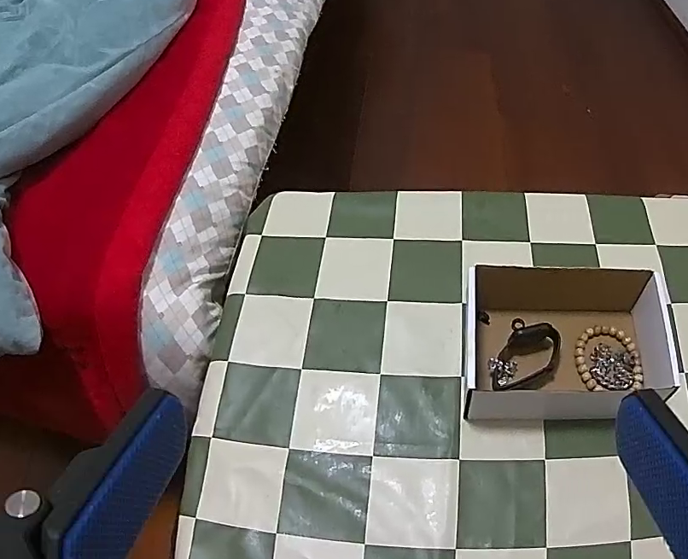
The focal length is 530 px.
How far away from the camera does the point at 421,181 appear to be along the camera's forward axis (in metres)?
1.239

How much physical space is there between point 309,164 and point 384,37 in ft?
2.141

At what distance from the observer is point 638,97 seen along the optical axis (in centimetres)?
133.9

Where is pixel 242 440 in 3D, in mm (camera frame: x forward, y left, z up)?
(472, 97, -152)

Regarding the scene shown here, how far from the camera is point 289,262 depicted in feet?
1.910

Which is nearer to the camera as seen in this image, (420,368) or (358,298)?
(420,368)

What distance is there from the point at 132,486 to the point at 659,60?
192.0cm

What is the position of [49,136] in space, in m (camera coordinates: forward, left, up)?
(0.623, 0.413, 0.186)

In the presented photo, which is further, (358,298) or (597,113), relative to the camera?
(597,113)

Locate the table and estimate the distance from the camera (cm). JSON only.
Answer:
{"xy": [394, 514], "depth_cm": 41.7}

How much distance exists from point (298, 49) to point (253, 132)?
0.272 metres

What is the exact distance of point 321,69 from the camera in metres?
1.565

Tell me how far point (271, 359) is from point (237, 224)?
220 millimetres

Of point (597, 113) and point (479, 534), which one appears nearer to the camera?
point (479, 534)

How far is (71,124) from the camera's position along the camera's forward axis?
64.8 centimetres

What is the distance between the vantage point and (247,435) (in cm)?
47.4

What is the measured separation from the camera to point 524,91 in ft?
4.586

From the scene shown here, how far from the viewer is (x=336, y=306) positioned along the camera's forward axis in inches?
21.35
